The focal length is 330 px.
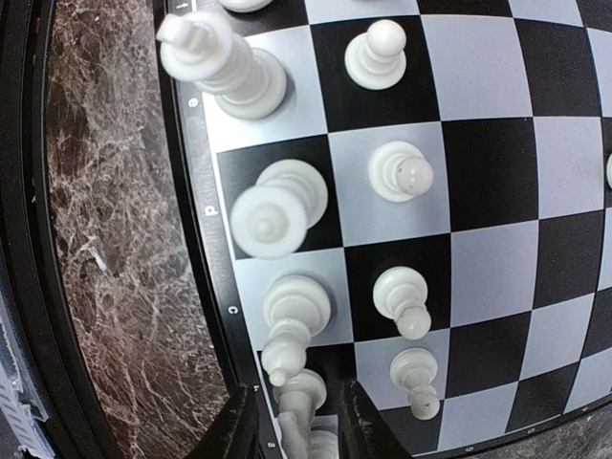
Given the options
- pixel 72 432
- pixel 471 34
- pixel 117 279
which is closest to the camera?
pixel 471 34

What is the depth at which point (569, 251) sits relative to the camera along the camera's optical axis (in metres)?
0.084

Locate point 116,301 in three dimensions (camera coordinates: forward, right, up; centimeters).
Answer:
(12.2, -7.7, -3.0)

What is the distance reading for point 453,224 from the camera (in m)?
0.086

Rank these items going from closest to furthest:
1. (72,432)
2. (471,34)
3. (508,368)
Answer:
(471,34)
(508,368)
(72,432)

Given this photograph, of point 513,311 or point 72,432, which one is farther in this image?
point 72,432

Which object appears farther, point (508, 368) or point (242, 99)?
point (508, 368)

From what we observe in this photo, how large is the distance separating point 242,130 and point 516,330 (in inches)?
4.31

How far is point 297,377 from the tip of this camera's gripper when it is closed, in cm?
0.6

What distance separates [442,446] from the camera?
106 mm

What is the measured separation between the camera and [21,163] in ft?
0.373

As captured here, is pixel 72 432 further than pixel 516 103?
Yes

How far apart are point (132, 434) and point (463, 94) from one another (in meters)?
0.216

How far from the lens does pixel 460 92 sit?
0.255ft

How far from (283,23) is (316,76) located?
1.9 centimetres

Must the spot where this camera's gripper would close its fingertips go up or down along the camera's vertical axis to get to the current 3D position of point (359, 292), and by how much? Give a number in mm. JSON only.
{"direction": "up", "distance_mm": 34}

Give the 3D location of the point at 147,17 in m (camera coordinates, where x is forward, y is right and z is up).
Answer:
(0.095, -0.055, 0.079)

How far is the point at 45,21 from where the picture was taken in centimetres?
9.7

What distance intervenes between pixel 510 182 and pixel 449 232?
0.080 feet

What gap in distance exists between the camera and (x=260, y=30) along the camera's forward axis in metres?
0.079

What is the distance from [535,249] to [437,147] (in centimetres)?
4.7

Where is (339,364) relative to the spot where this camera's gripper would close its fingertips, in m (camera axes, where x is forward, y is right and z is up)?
(0.006, 0.013, 0.008)

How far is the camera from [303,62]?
0.080 metres

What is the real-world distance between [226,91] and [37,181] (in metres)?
0.115

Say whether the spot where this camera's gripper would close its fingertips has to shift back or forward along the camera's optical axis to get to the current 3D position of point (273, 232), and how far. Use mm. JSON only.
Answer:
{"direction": "back", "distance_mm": 42}

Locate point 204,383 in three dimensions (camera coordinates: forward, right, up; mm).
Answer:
(127, -40, -66)

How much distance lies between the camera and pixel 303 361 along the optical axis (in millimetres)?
66
